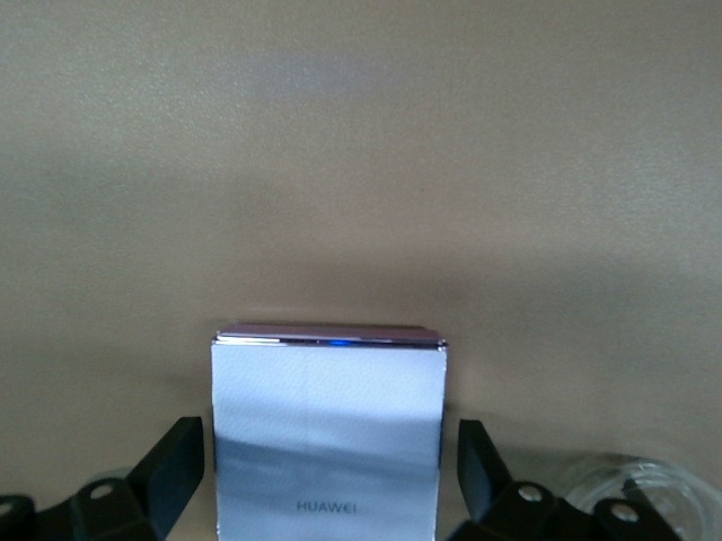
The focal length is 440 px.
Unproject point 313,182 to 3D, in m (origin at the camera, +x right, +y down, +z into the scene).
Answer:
(-0.016, -0.029, 0.141)

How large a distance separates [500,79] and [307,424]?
12.5 cm

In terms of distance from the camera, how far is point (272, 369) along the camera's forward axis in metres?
0.138

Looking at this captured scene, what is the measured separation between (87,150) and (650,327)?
19.6 cm

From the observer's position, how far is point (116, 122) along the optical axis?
5.46 inches

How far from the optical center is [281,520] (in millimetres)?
147

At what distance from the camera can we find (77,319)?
15.0cm

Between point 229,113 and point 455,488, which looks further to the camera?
point 455,488

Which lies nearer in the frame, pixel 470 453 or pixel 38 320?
pixel 470 453

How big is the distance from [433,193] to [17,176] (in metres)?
0.136

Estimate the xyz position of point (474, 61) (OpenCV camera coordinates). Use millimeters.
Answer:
(34, -65, 134)

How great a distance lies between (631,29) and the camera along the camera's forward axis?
132 millimetres

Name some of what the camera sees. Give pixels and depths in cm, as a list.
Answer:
- phone (328, 433): 14.2 cm

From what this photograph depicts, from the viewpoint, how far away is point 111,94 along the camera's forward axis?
0.137m

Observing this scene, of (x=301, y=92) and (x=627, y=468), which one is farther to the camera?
(x=627, y=468)

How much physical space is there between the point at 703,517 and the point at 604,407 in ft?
0.192

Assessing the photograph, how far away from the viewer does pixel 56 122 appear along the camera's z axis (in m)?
0.139

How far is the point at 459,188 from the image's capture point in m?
0.141
